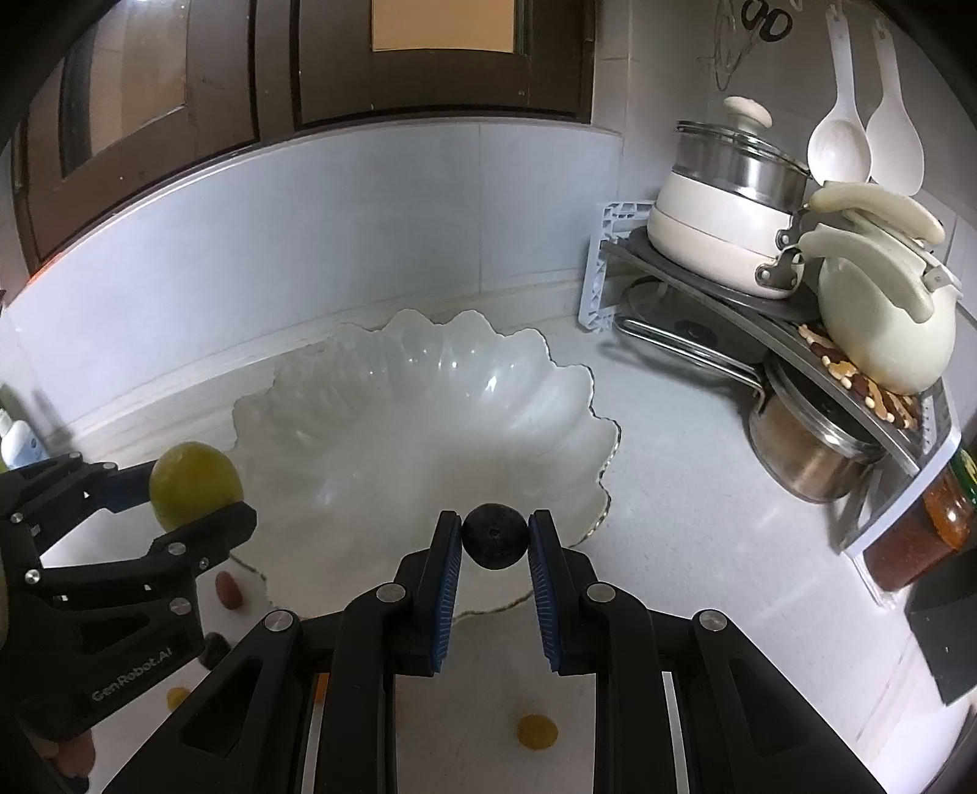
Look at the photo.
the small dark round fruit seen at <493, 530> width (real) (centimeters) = 2.2
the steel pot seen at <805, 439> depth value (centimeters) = 24.1
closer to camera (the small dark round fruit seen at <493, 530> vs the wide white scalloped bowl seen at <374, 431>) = small dark round fruit
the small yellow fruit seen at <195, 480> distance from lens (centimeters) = 11.2
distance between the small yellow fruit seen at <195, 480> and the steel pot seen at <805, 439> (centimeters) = 40.7
